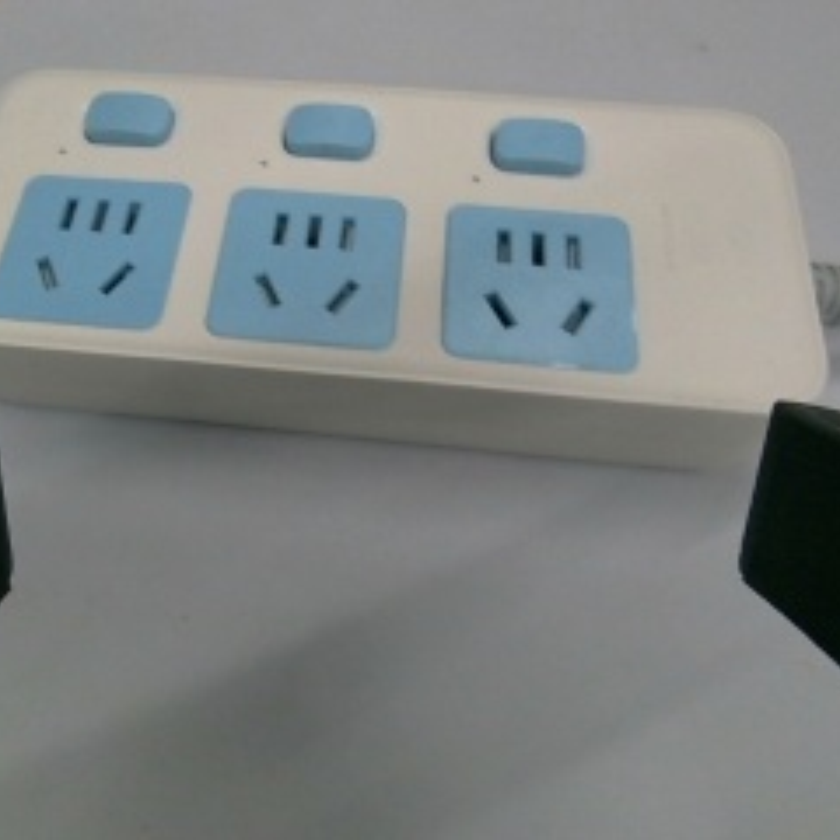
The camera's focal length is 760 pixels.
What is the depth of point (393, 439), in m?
0.16
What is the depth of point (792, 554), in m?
0.09
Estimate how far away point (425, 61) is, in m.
0.20
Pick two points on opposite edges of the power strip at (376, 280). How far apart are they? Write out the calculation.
True size: about 7.3 cm
Edge pixels: (363, 436), (392, 91)
Size in the image = sqrt((392 - 363)^2 + (436 - 91)^2) = 346 px
